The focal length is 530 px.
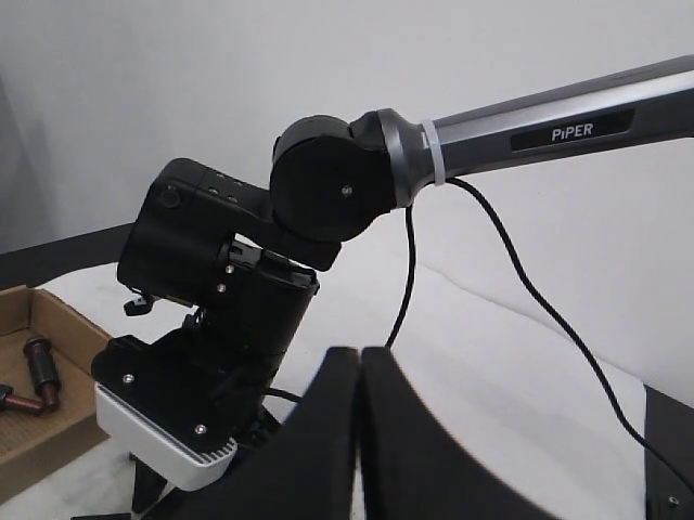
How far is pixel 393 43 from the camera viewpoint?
2.484 feet

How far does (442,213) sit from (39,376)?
57.6 centimetres

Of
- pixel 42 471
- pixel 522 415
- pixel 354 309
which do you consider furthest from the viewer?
pixel 354 309

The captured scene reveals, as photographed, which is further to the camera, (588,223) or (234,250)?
(588,223)

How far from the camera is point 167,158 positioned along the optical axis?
1046 millimetres

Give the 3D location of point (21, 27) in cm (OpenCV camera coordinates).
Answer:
(-69.1, -44.4, 114.2)

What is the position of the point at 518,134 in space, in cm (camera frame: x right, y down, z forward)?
(8.7, -5.2, 27.4)

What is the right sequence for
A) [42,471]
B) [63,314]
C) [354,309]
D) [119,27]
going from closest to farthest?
[42,471], [63,314], [354,309], [119,27]

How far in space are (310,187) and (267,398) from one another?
0.281m

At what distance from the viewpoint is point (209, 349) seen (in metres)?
0.283

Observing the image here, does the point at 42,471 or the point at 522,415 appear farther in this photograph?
the point at 522,415

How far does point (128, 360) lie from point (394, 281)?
55.9 centimetres

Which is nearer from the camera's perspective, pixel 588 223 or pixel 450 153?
pixel 450 153

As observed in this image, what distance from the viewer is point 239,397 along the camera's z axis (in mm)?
284

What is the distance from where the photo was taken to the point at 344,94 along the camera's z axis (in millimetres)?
822

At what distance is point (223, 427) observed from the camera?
0.271 meters

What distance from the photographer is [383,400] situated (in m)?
0.092

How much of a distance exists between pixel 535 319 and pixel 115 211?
87.8 centimetres

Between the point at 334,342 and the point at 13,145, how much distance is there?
3.540 feet

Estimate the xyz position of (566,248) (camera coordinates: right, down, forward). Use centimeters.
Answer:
(30.1, 1.6, 74.3)

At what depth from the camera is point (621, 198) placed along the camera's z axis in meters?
0.689

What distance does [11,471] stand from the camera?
1.065 feet

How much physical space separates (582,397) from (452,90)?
429mm
